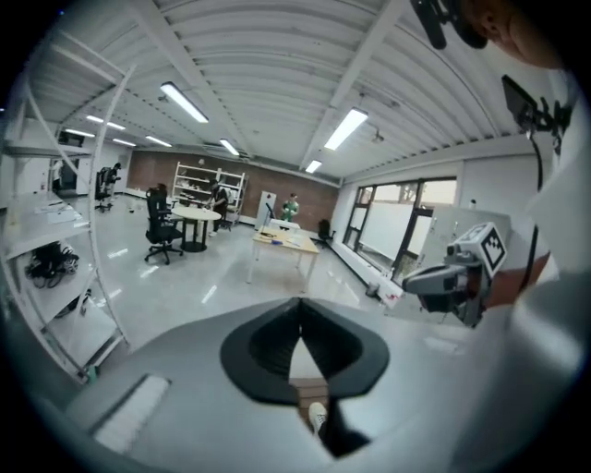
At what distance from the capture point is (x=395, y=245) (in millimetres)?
2637

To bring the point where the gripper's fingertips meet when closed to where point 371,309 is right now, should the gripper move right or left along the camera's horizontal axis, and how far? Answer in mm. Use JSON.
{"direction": "right", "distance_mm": 1229}

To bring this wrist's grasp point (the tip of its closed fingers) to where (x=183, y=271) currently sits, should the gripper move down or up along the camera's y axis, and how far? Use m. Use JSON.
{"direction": "down", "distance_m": 0.556}

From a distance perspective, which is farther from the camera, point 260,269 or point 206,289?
point 260,269

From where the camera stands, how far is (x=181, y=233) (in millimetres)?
1990

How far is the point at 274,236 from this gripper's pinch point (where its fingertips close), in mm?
2119

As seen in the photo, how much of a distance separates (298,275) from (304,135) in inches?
114.60

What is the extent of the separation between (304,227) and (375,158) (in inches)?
146.17

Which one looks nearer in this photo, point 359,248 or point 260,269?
point 260,269

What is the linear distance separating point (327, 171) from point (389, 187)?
7.779ft

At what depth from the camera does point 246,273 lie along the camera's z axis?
2.19 meters

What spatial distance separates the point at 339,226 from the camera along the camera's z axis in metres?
4.96

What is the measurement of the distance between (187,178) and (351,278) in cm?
638.6

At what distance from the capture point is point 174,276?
1.50 m

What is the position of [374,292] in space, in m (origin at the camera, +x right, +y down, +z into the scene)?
(1.470, 1.194, 2.348)

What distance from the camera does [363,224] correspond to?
12.848ft

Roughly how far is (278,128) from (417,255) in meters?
3.67

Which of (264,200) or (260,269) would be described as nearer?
(260,269)

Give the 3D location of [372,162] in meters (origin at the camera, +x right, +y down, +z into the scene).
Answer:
(1.829, -1.653, 2.978)

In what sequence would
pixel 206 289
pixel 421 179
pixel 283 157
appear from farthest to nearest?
1. pixel 283 157
2. pixel 421 179
3. pixel 206 289

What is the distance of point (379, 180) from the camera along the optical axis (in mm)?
3258

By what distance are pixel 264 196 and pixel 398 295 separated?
15.232ft

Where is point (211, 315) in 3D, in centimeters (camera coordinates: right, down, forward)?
(-90.3, 90.6, 121.1)

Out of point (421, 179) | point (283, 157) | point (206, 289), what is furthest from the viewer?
point (283, 157)

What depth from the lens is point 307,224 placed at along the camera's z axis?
5.76 meters

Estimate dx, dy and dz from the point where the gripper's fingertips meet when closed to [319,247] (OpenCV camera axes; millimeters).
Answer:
(787, 575, 4957)

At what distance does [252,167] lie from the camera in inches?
199.87
